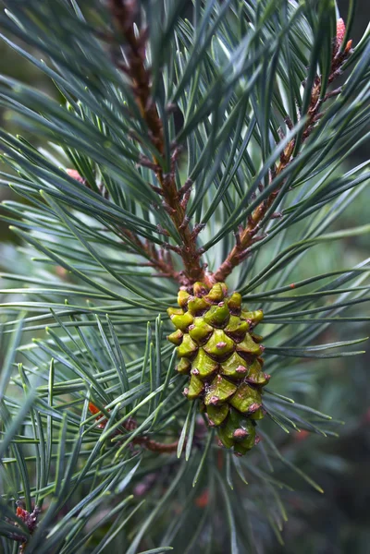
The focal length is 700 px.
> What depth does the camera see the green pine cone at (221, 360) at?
The green pine cone at (221, 360) sits about 18.2 cm away.
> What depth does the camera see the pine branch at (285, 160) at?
The pine branch at (285, 160) sits about 18.4 cm away.
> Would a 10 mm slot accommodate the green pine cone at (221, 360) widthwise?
No
